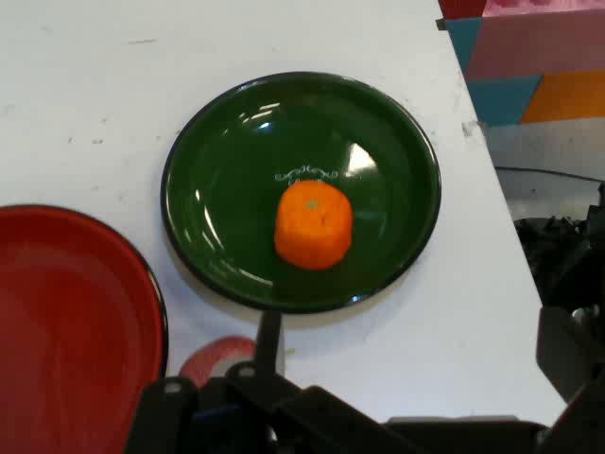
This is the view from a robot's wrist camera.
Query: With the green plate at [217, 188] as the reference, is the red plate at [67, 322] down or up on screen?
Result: Down.
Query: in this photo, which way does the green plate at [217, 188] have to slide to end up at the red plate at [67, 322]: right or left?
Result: Left.
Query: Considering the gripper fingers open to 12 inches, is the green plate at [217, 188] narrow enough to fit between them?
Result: Yes.
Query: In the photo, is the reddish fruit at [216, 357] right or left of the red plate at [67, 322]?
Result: Right.
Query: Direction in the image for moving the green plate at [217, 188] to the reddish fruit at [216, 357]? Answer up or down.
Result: Down.
